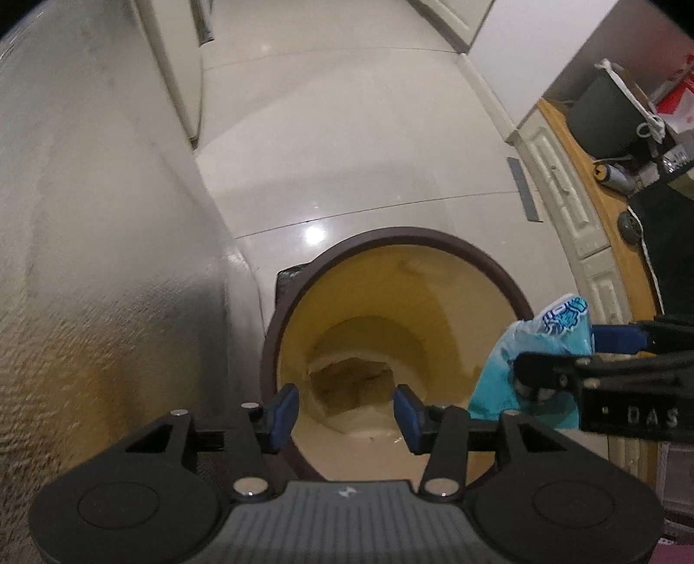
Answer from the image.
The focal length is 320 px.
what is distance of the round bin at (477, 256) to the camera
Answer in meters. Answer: Looks like 0.266 meters.
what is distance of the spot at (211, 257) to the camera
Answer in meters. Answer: Looks like 0.366 meters.
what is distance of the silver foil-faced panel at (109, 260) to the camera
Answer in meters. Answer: Looks like 0.138 meters.
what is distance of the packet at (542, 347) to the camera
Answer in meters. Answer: Looks like 0.154 meters.
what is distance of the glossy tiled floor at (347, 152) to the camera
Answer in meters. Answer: Looks like 0.841 meters.
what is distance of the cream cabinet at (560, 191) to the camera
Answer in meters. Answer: Looks like 0.794 meters.
